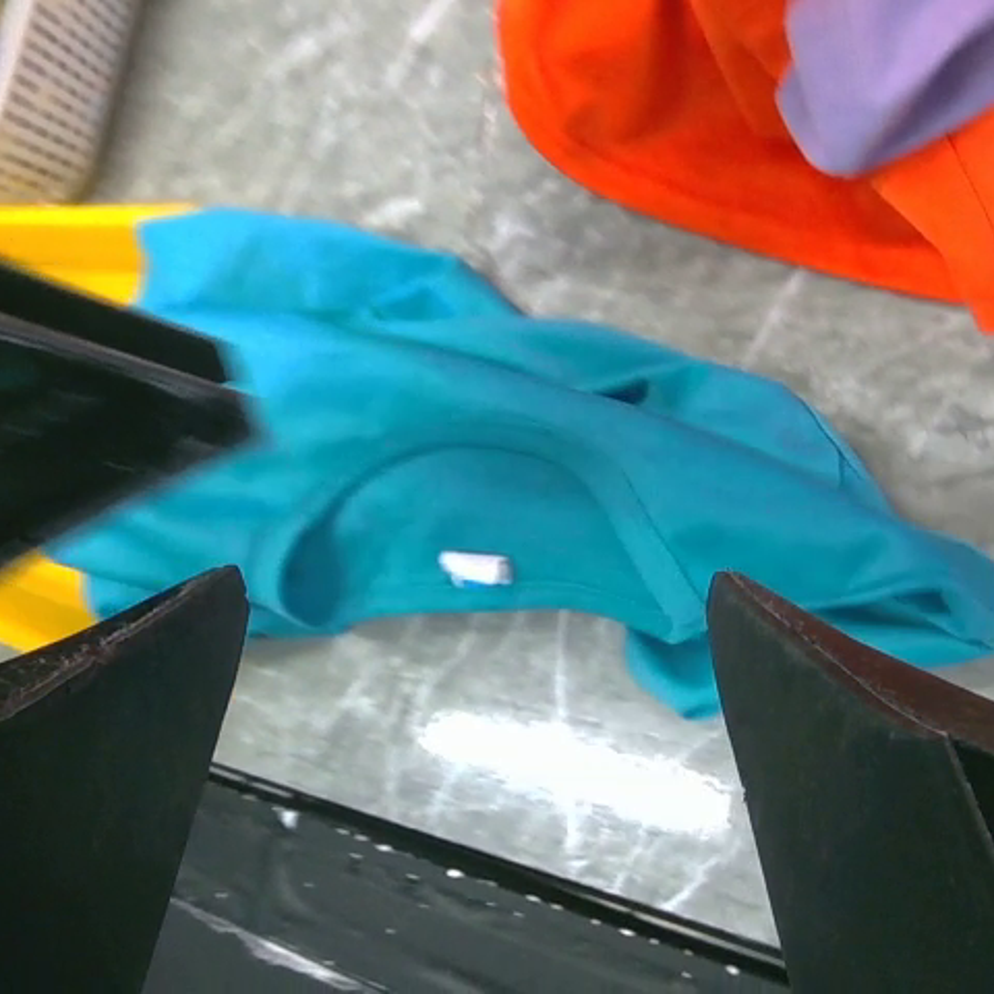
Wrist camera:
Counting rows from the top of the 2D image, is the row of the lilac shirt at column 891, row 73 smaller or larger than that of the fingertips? smaller
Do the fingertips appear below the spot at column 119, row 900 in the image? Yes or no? no
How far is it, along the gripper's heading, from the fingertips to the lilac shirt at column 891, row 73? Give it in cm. approx. 18.3 centimeters
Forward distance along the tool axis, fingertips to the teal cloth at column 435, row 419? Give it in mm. approx. 161 millimeters
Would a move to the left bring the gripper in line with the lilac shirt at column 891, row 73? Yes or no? no
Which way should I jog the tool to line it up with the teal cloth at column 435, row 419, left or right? left
